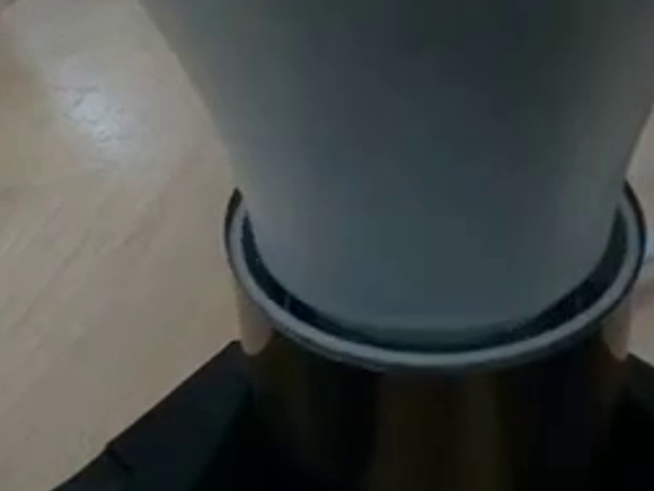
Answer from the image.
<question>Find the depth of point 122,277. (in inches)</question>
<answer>~8 in.</answer>
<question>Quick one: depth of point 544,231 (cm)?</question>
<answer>~6 cm.</answer>
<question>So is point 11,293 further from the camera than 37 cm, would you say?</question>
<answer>No.</answer>
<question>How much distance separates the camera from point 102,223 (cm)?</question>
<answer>~22 cm.</answer>
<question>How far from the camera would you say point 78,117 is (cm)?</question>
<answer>~27 cm.</answer>
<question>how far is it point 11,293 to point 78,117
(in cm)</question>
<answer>~8 cm.</answer>
